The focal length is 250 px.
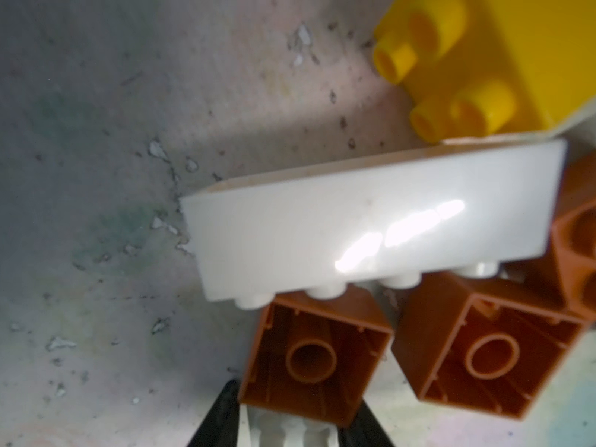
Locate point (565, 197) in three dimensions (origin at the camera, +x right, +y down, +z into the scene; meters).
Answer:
(0.064, -0.006, 0.064)

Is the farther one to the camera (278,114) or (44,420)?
(44,420)

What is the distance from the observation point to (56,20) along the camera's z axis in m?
0.062

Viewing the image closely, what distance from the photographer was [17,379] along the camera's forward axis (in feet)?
0.282

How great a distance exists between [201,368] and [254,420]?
0.027 metres

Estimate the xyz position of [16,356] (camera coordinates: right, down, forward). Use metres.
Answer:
(-0.103, 0.045, 0.084)

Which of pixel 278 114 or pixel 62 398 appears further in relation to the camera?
pixel 62 398

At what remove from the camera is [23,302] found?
0.258ft

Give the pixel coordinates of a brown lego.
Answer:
[315,356]

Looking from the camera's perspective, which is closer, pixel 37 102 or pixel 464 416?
pixel 37 102

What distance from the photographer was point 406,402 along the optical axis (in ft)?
0.314

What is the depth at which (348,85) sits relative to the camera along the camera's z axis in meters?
0.068

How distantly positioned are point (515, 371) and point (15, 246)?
0.152 metres

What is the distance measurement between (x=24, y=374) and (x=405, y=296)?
0.466ft

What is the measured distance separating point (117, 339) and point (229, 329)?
4.0 centimetres

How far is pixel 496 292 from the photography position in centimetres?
6.2

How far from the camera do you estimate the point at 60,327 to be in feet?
0.267

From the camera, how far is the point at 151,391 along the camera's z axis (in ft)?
0.294
